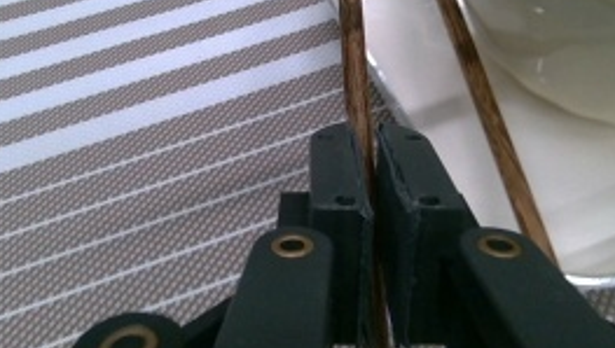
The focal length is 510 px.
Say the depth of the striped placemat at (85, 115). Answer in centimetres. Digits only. 17.8
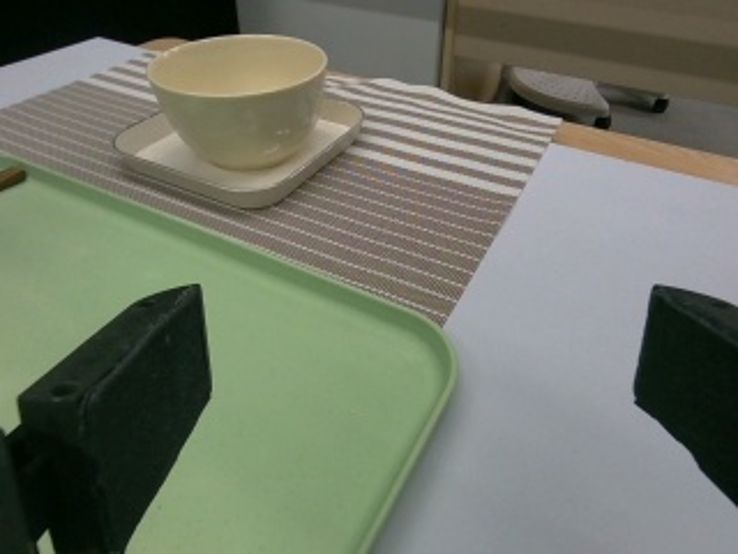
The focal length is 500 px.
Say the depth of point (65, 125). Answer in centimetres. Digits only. 42.4
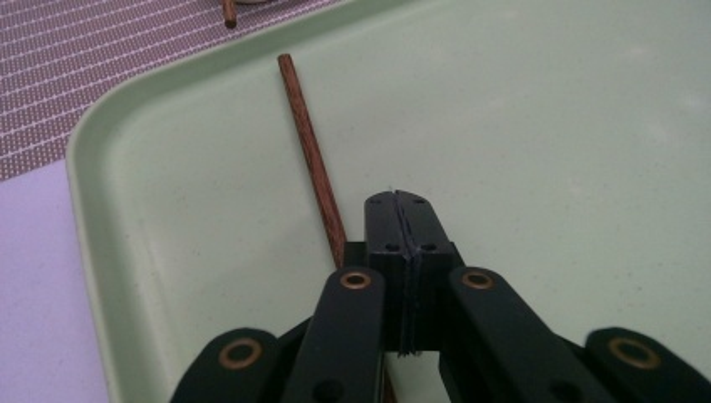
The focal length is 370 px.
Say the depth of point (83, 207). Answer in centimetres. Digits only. 11.8
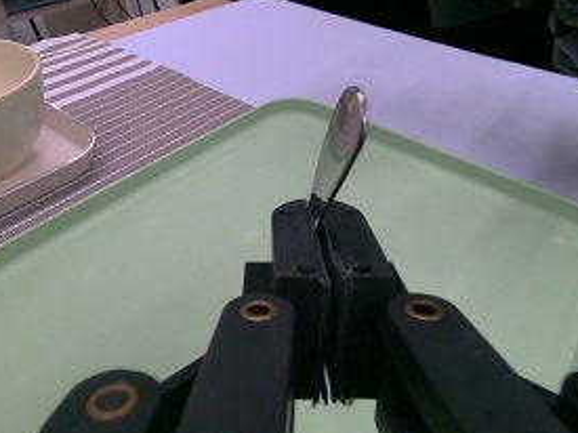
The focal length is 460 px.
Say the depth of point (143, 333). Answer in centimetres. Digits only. 21.5
